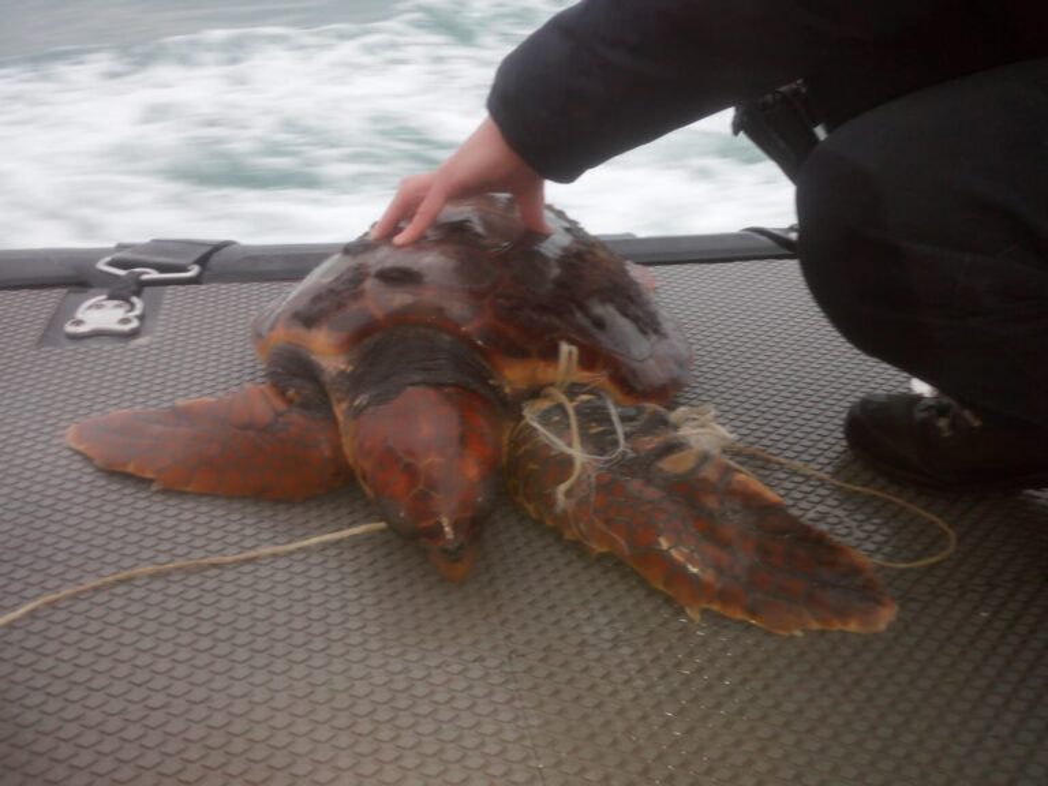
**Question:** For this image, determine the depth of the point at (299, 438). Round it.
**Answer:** approx. 0.98 m

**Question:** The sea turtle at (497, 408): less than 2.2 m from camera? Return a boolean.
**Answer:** true

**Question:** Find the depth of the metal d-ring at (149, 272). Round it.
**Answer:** approx. 1.30 m

